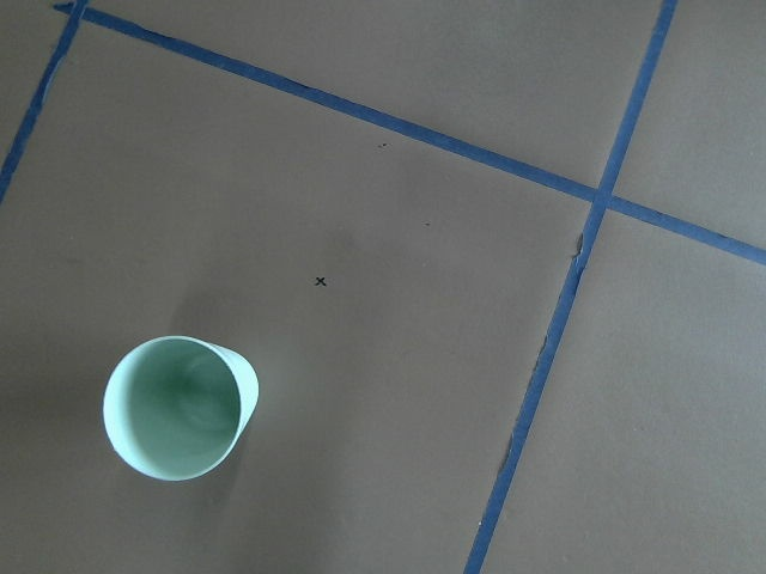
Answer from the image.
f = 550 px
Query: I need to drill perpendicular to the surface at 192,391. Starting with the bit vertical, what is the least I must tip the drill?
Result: 14°.
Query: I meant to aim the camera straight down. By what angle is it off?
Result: 4°.
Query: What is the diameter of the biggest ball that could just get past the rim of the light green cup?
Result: 70 mm.
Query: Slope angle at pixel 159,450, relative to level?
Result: 85°.
